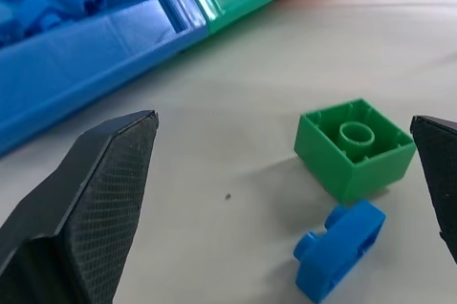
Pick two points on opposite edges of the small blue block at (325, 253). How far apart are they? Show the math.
True size ≈ 3.6 cm
Endpoints: (297, 285), (371, 204)
Size in the image = √((371 − 297)² + (285 − 204)²) = 110 px
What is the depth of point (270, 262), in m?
0.125
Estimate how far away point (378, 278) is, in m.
0.123
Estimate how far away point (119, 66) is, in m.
0.154
